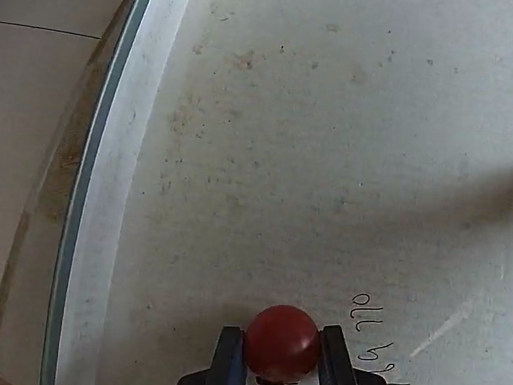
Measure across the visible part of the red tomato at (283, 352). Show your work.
Actual span ≈ 2.2 cm
Opposite edges: (270, 307), (293, 384)
Apparent span = √((293 - 270)² + (384 - 307)²) = 80 px
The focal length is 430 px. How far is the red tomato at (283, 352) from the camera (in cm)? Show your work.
Depth = focal length · actual span / apparent span = 430 · 2.2 / 80 = 11.8 cm
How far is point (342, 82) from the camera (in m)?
0.14
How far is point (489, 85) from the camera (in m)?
0.14
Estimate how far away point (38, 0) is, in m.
0.82
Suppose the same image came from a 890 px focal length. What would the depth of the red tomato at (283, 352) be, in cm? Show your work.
Depth = focal length · actual span / apparent span = 890 · 2.2 / 80 = 24.5 cm
